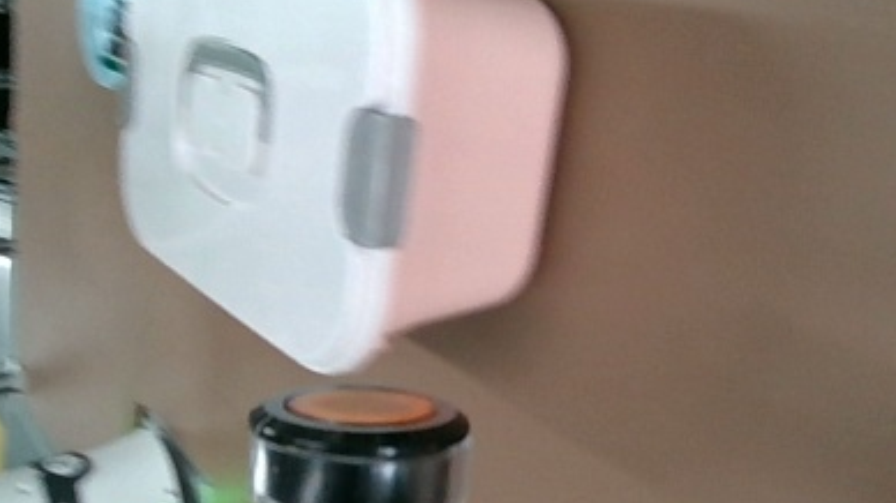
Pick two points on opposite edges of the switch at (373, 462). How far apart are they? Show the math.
Real size ~ 3.2 cm
Opposite edges: (250, 462), (467, 462)
Apparent size = 467 - 250 = 217 px
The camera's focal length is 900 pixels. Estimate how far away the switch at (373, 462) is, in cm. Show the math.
Depth = focal length * real size / apparent size = 900 * 3.2 / 217 = 13.3 cm
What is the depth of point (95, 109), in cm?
115.7
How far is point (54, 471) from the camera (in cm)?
99.6
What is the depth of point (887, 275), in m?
0.39
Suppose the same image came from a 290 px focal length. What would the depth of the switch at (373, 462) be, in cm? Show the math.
Depth = focal length * real size / apparent size = 290 * 3.2 / 217 = 4.3 cm
